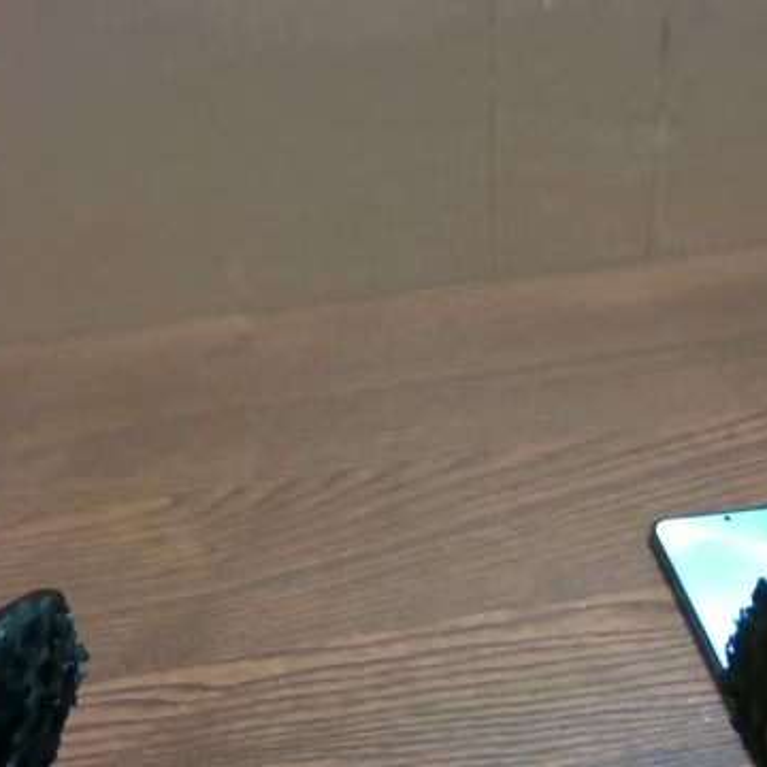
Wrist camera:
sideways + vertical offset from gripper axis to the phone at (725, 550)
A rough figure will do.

The gripper should go 6 in to the right and 5 in down.

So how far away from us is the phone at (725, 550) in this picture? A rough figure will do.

12 in from the camera.

